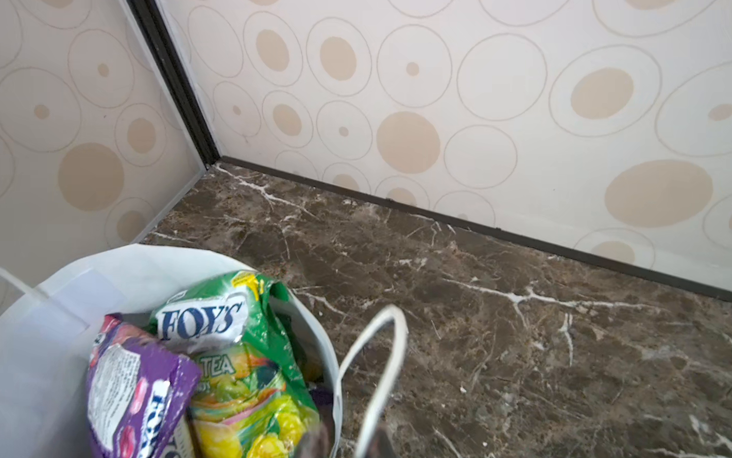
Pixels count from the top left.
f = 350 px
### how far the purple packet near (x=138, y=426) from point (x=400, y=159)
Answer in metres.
Roughly 0.505 metres in a straight line.

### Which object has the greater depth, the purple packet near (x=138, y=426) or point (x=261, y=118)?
Point (x=261, y=118) is more distant.

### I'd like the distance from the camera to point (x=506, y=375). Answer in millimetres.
That's 430 millimetres.

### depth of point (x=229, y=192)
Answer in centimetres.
About 65.6 centimetres.

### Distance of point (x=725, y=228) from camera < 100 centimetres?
yes

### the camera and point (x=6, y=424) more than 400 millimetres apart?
no

